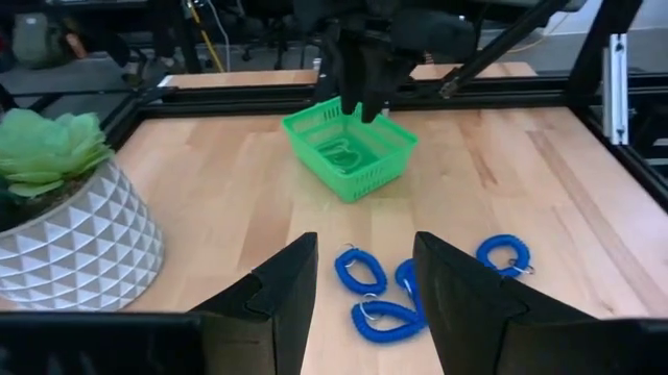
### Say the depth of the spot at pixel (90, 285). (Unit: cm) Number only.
28.5

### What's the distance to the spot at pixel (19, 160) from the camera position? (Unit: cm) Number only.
23.7

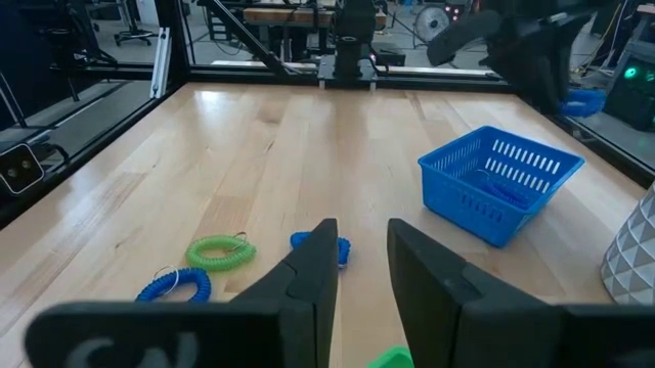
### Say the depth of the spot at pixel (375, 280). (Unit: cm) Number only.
28.5

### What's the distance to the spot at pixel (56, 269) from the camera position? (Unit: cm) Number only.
28.3

